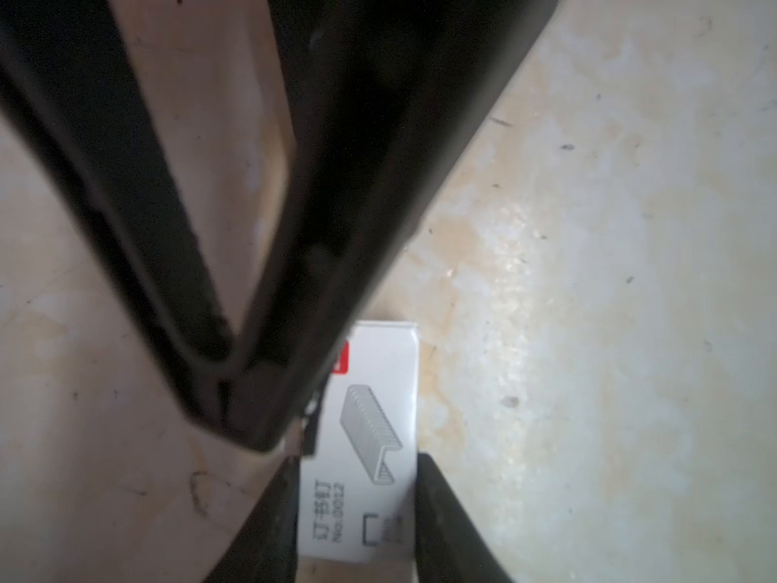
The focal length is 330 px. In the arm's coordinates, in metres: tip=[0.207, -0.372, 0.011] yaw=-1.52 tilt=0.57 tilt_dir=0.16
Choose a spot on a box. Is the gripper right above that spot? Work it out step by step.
Box: pixel (367, 398)
Where the gripper would land: (354, 478)
Gap right in the image ≈ 0.004 m
Gap up in the image ≈ 0.023 m
Image right, in the arm's axes = (cos(yaw), sin(yaw)) = (cos(-1.52), sin(-1.52)) = (0.051, -0.999)
Image up, in the arm's axes = (-sin(yaw), cos(yaw)) = (0.999, 0.051)
Move = gap right × image right + gap up × image up = 0.004 × (0.051, -0.999) + 0.023 × (0.999, 0.051) = (0.023, -0.003) m
Goal = tip + move = (0.207, -0.372) + (0.023, -0.003) = (0.230, -0.375) m
Length of the move = √(0.023² + (-0.003)²) = 0.023 m
Lined up (within 0.02 m)? 0.023 ≥ 0.02, so no
